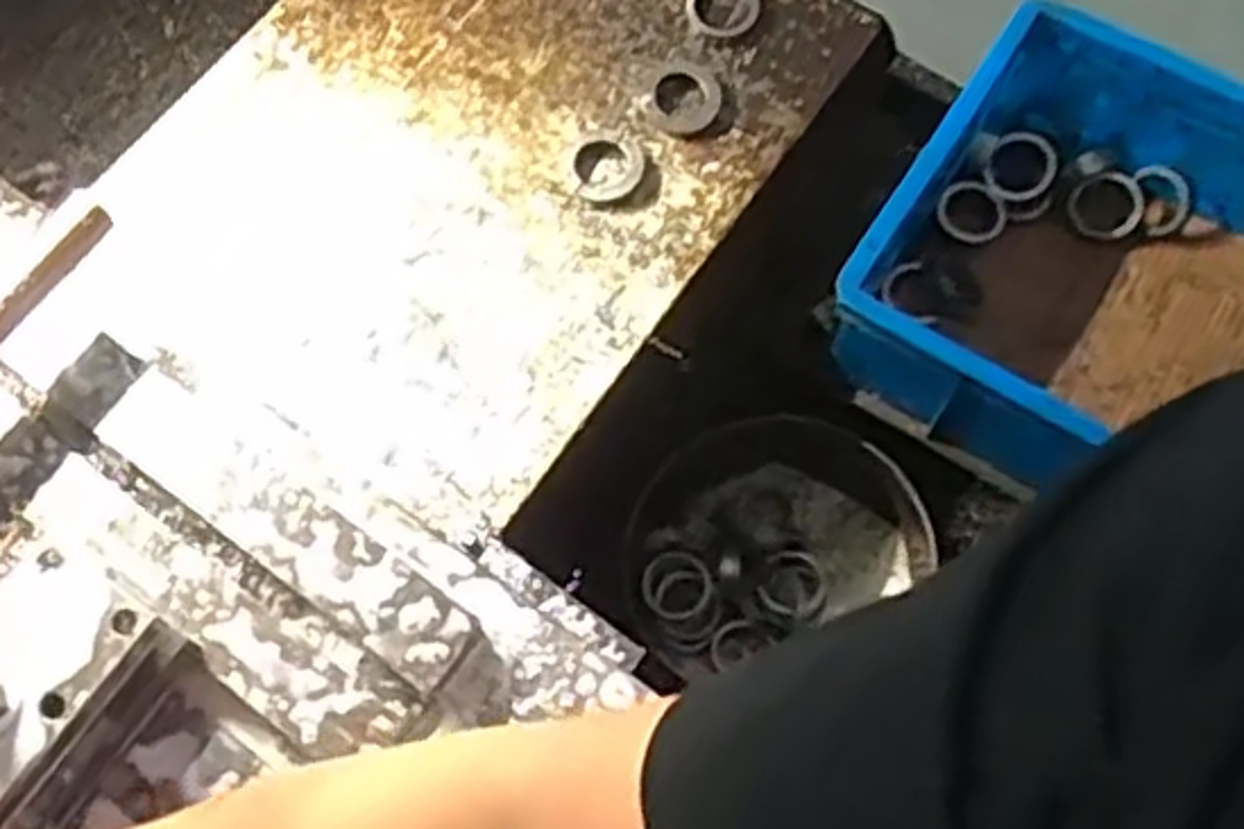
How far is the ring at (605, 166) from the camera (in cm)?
75.3
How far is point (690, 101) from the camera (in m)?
0.757
